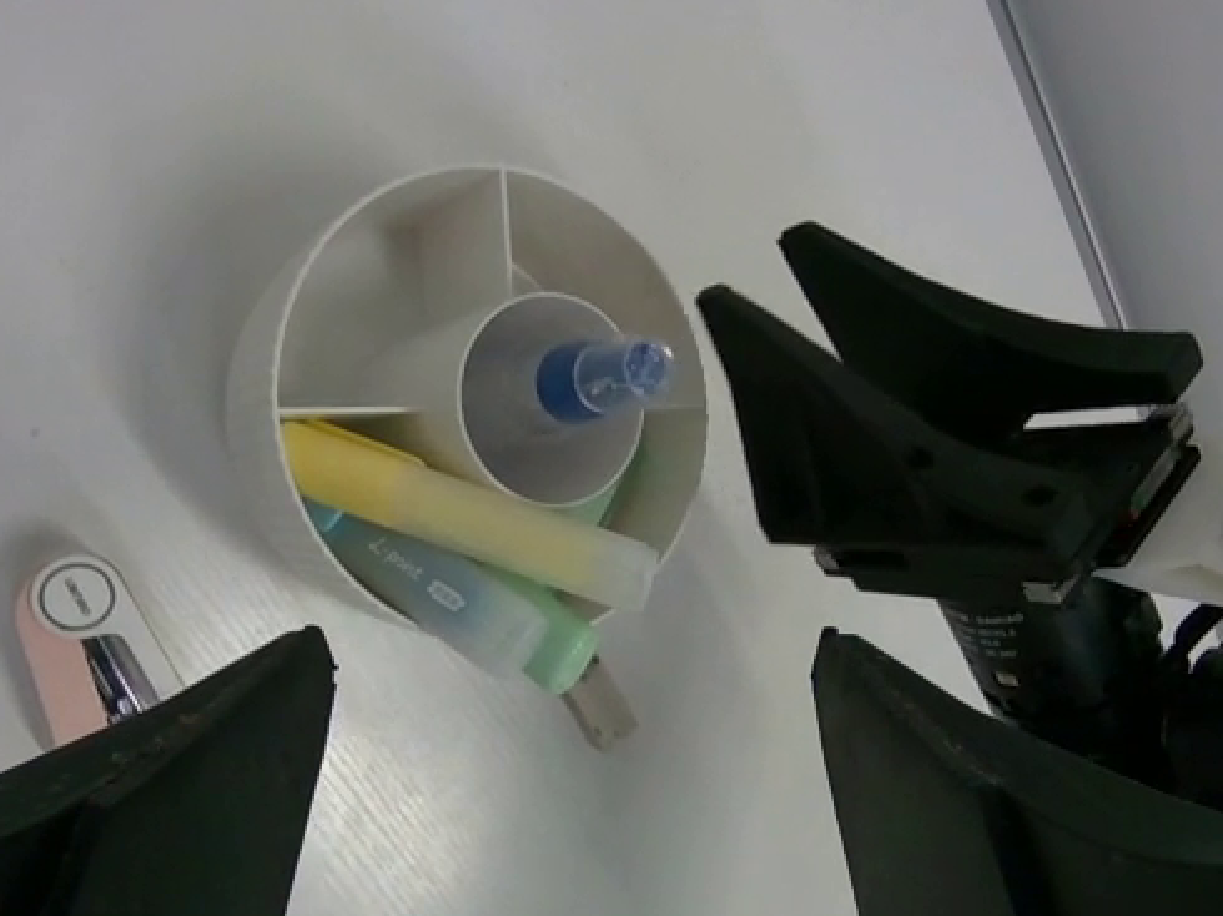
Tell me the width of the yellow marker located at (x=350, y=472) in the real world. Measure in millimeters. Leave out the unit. 20
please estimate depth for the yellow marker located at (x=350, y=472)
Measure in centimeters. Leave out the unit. 27.5
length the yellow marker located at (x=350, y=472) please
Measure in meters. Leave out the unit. 0.108
